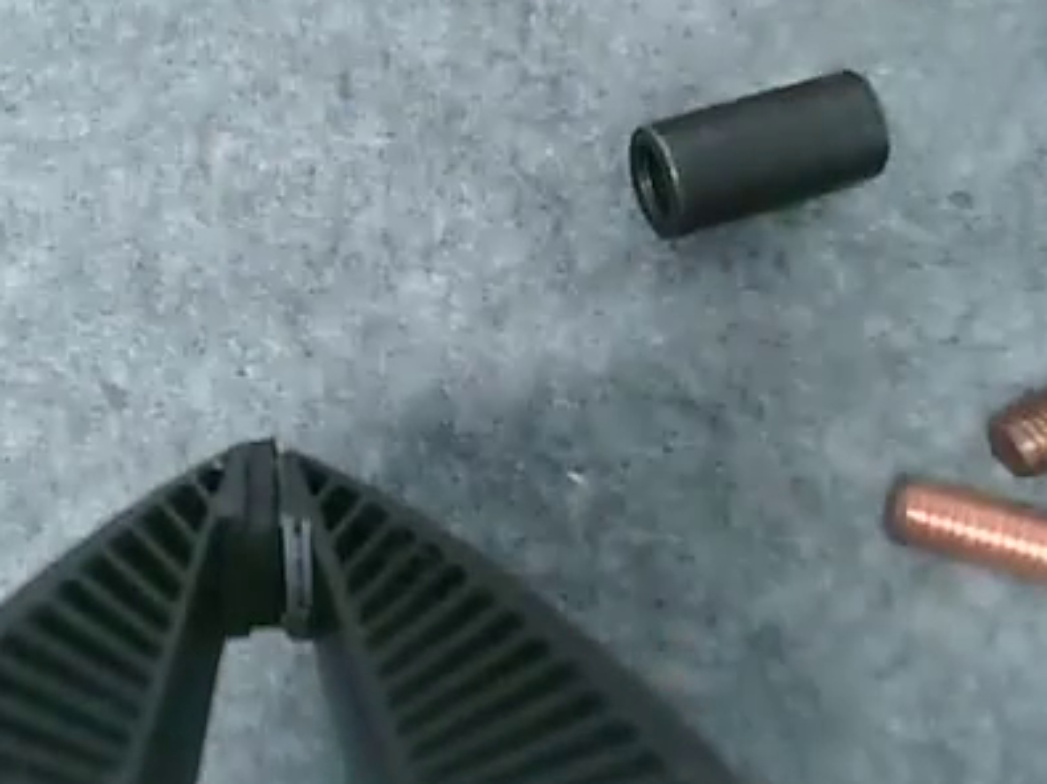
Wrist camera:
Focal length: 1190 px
Q: Can I get the width of the loose black sleeve at (762, 154)? Answer in cm.
A: approximately 1.8 centimetres
Q: What's the z-distance of the loose black sleeve at (762, 154) from the camera? Answer in cm.
A: approximately 17.5 centimetres
